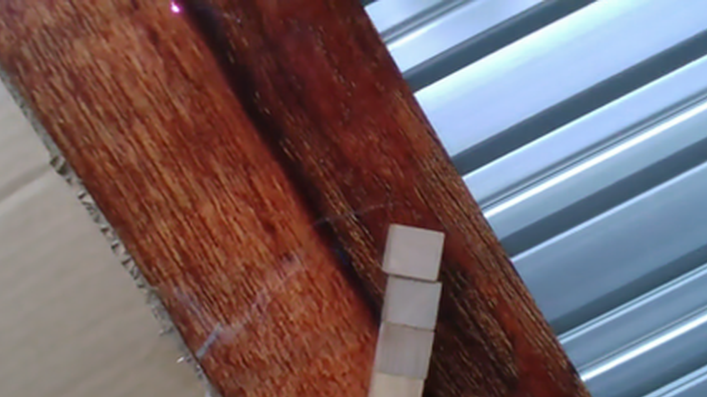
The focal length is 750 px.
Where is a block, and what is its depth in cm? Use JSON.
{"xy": [413, 242], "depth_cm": 29.0}
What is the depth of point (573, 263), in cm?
31.3
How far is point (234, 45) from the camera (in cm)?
30.4
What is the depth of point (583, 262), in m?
0.313
